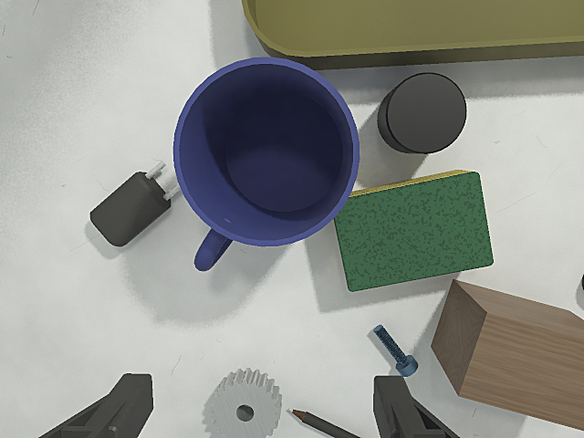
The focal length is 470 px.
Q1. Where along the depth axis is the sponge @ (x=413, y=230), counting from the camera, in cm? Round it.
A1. 29

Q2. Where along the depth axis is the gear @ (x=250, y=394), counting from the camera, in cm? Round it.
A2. 34

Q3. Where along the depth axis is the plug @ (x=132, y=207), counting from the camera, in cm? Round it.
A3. 32

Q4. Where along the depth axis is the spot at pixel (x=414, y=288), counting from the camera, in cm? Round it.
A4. 34

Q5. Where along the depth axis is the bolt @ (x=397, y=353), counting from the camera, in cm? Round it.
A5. 33

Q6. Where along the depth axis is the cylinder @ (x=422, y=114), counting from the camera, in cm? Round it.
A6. 28

